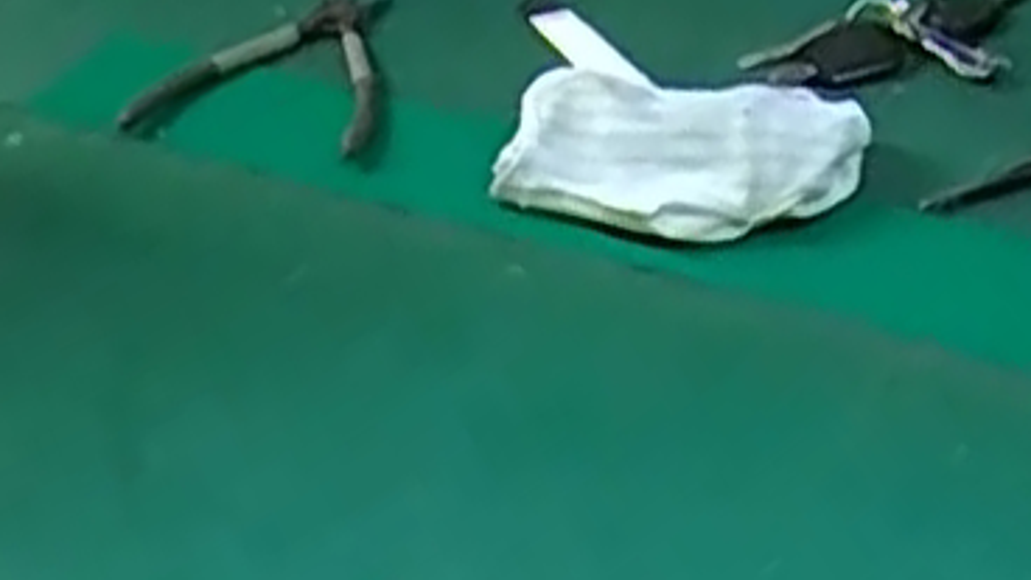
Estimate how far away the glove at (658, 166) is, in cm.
61.9
